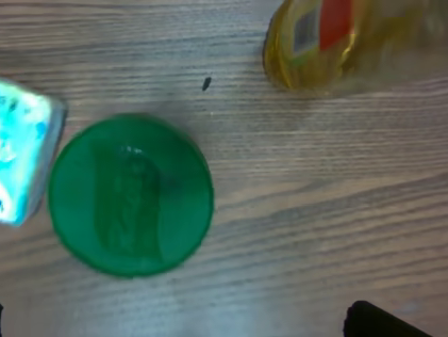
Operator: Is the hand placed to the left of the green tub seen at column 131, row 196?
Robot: no
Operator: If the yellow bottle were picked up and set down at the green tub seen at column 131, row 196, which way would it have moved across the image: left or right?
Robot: left
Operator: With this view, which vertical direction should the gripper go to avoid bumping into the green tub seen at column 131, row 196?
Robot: down
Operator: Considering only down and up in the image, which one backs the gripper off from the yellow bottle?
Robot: down
